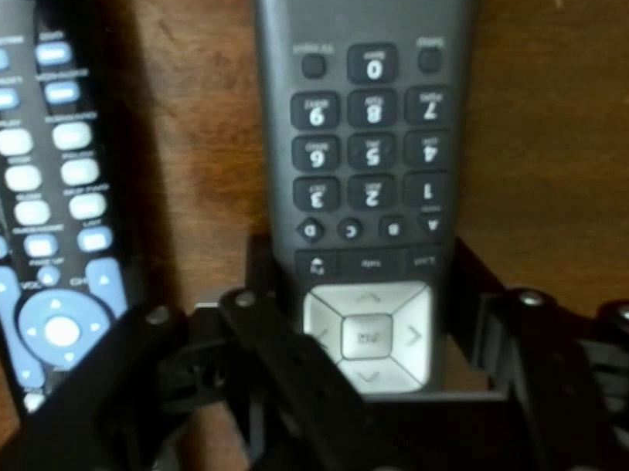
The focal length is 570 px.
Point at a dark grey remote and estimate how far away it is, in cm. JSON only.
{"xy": [364, 12], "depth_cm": 12.0}
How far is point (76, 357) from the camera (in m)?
0.167
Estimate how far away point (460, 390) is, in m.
0.200
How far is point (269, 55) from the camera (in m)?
0.125
